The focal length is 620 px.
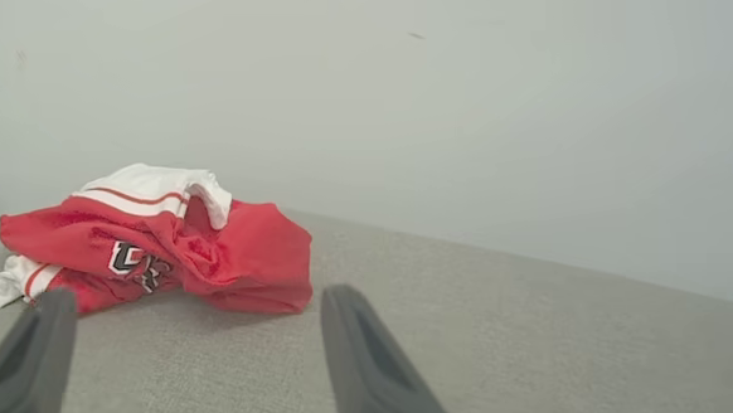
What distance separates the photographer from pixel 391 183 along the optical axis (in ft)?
2.496

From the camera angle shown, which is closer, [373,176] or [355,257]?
[355,257]

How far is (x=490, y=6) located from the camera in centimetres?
69.6

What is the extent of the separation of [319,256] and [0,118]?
59.5cm

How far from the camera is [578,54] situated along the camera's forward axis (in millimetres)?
701

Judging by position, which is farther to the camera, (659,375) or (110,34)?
(110,34)

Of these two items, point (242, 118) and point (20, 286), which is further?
point (242, 118)

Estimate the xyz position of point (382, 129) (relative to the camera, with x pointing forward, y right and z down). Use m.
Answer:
(0.743, 0.015, -0.089)

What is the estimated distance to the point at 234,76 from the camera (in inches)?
29.25

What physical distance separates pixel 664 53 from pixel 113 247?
1.905 ft

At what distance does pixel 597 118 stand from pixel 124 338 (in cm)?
55.8

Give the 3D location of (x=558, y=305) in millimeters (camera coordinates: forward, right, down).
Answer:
(474, 133, 71)

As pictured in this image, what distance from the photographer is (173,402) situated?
296mm

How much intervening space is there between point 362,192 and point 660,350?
399 mm

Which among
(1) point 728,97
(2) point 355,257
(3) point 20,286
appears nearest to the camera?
(3) point 20,286

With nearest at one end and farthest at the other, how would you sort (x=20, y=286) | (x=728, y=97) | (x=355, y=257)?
(x=20, y=286), (x=355, y=257), (x=728, y=97)

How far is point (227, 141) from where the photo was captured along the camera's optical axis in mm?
768

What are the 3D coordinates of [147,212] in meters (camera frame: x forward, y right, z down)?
(0.363, -0.133, 0.002)

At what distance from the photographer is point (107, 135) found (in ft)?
2.581

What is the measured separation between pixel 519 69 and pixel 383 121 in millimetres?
148

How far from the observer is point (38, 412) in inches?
2.82

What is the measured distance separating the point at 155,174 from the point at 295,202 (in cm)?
36.0

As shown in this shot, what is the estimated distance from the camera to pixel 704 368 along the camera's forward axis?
42.4 cm
